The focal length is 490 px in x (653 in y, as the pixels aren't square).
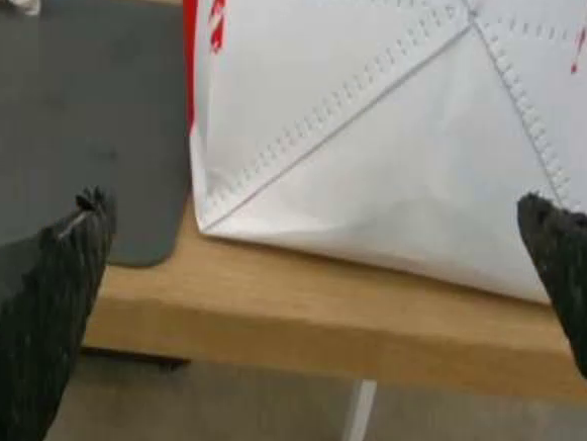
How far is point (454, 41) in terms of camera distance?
195 millimetres

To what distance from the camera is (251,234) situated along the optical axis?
0.764 feet

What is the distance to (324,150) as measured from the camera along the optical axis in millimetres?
215

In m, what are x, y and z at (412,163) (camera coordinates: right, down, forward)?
(0.050, -0.018, 0.210)

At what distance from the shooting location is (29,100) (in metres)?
0.323

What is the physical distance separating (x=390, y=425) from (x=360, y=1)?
119.0cm

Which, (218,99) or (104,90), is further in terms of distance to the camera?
(104,90)

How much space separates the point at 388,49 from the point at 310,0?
0.114ft

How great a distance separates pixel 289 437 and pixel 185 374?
0.291m

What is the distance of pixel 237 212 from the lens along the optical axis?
0.232m

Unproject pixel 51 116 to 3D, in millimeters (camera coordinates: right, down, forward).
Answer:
(-155, -50, 310)

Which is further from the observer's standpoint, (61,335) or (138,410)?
(138,410)

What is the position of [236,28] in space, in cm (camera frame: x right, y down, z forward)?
(-2.4, -6.1, 20.8)

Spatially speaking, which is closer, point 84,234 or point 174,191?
point 84,234

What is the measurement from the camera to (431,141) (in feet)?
0.678

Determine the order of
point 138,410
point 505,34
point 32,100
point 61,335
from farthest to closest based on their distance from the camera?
point 138,410 → point 32,100 → point 505,34 → point 61,335

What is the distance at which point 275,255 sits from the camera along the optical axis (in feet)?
0.780

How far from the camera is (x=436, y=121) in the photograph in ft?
0.670

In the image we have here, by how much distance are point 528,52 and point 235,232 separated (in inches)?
5.40

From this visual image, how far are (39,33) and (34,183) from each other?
214mm

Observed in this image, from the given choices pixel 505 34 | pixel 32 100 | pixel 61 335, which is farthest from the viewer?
pixel 32 100

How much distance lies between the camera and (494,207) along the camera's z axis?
212 millimetres

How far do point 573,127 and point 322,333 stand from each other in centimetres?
12.0
